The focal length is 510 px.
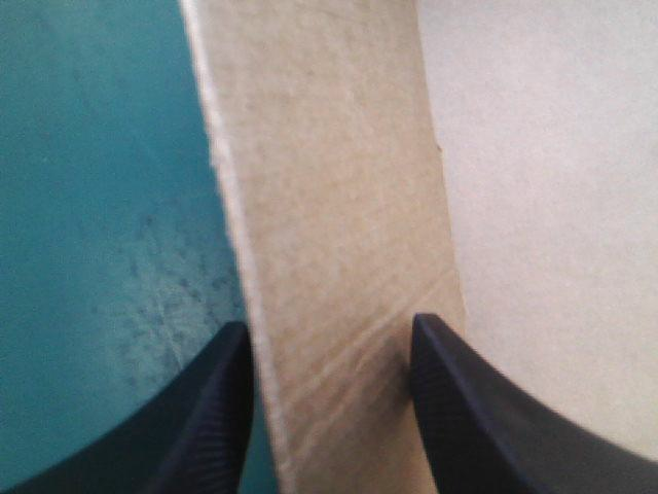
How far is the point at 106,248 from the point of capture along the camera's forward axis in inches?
7.86

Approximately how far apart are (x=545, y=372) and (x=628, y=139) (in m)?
0.08

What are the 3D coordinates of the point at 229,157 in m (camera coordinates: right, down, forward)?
(-0.016, -0.011, 0.084)

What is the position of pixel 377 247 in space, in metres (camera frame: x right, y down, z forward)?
(0.013, 0.006, 0.125)

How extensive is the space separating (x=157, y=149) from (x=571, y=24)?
0.15m

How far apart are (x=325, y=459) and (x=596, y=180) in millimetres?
128

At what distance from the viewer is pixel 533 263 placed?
0.17 m

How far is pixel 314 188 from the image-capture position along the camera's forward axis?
0.10 m

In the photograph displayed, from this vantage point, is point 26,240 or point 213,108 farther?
point 26,240

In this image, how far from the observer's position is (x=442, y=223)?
170mm

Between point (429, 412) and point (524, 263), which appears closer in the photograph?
point (429, 412)

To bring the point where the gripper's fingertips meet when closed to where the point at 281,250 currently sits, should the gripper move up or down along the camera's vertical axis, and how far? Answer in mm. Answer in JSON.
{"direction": "up", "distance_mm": 26}

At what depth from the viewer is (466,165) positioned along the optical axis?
0.17m

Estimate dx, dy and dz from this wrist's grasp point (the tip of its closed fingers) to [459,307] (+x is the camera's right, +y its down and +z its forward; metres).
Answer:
(0.044, -0.002, 0.054)

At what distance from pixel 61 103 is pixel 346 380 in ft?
0.52

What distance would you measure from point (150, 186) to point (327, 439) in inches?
5.09

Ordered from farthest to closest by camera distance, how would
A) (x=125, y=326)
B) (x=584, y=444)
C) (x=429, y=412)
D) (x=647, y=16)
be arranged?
(x=125, y=326) → (x=647, y=16) → (x=429, y=412) → (x=584, y=444)

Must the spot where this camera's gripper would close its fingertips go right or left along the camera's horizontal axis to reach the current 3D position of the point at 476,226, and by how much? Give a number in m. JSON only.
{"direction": "right", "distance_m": 0.051}

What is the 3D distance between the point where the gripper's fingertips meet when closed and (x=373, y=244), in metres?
0.03

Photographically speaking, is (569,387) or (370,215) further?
(569,387)

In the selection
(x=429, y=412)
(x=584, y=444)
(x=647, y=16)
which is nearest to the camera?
(x=584, y=444)

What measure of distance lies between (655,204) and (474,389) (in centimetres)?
12.2

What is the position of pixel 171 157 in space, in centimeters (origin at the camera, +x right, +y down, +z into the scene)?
(-5.8, -2.4, 19.1)

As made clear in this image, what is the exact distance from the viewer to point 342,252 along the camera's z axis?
0.360 ft

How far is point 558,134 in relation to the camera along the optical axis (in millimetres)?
169

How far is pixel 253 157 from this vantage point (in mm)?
89

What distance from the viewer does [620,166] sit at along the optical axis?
16.7cm
